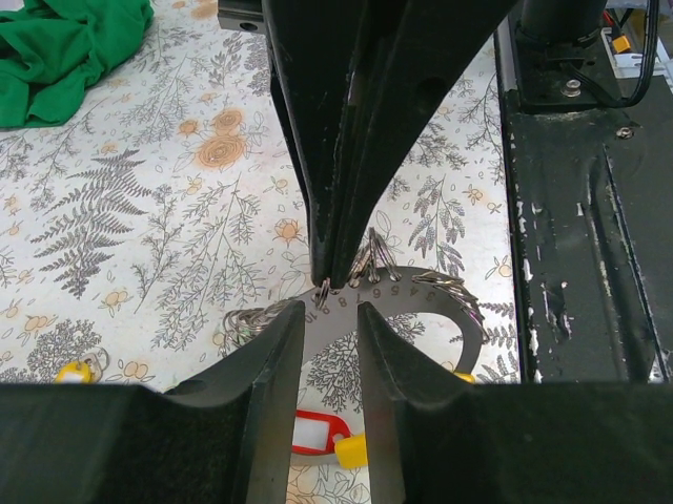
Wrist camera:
How far must the fingertips go to be at the yellow tag seen at 76,373 (cm)? Just the number.
19.9
